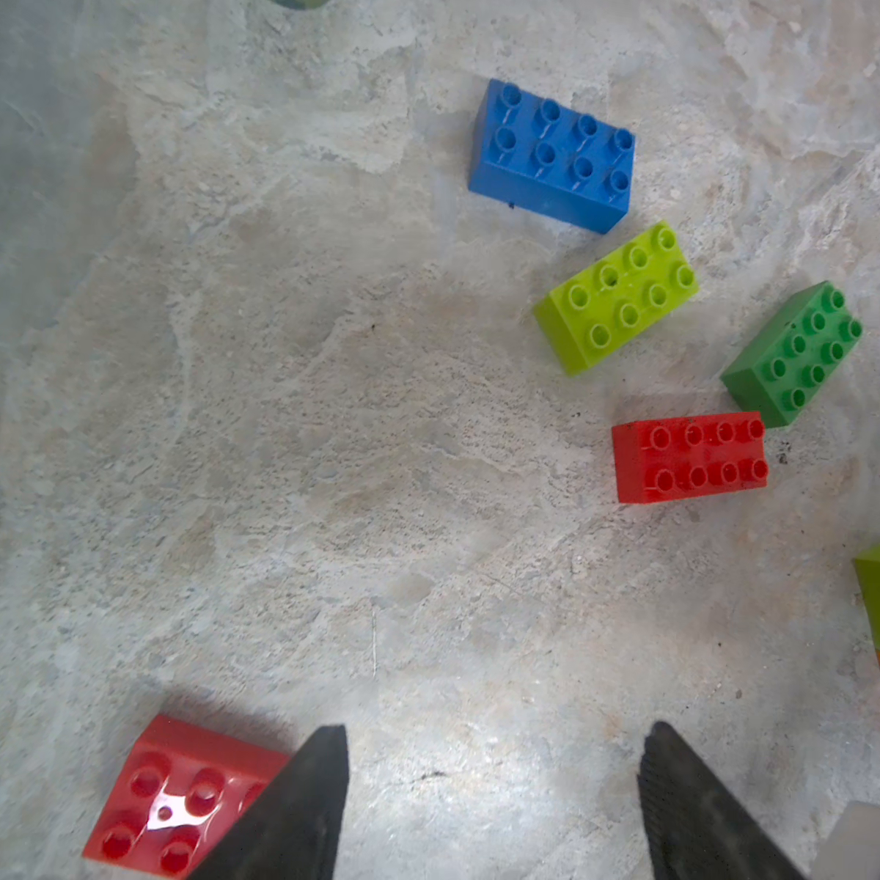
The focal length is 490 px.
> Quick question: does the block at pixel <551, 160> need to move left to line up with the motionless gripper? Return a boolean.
true
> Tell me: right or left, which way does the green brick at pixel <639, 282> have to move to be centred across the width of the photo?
left
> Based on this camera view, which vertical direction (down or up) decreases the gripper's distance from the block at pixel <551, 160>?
up
